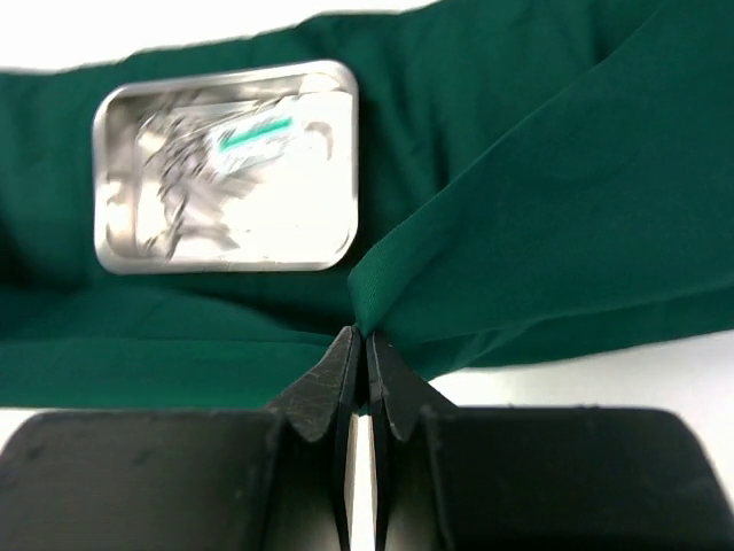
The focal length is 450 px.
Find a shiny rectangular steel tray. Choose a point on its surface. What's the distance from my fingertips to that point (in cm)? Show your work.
Where the fingertips would meet: at (355, 331), depth ≈ 14.9 cm
Shiny rectangular steel tray: at (225, 172), depth ≈ 41.6 cm
Ahead = object depth - fingertip depth = 41.6 - 14.9 = 26.7 cm
Right of the fingertips ≈ -12.6 cm
Down from the fingertips ≈ -11.2 cm
Straight-line distance = √(ahead² + right² + down²) = √(26.7² + (-12.6)² + (-11.2)²) = 31.6 cm
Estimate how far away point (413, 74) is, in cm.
37.2
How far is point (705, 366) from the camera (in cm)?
32.6
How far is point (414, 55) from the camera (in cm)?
37.2
